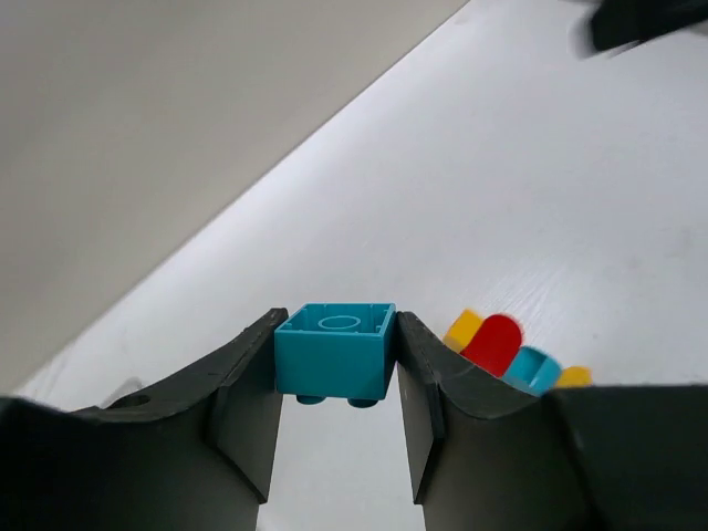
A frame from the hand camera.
How far into the scene is pixel (617, 295), counting from the camera? A rough figure will do. Say it as you would aloud.
=> forty-three centimetres
I want to know how far pixel (517, 39) is from the camera. A rough figure will do. Say it as you would aloud.
=> sixty-four centimetres
From this vantage point, how far off is pixel (605, 30)? A rough figure will do. Say it as you would aloud.
=> sixteen centimetres
Tell me how far into the scene pixel (526, 199) sits, measured from the camera. A rough figure will do. Say it as you would aloud.
=> fifty centimetres
In this picture, how far from the camera is pixel (288, 160)? A rough figure will do. Say it as you would aloud.
=> sixty-two centimetres
Say the depth of pixel (502, 392). A rough figure will do. Say it as you would aloud.
=> eight centimetres
Camera distance of pixel (274, 227)? A rough figure will do. Say it as you would aloud.
=> fifty-seven centimetres
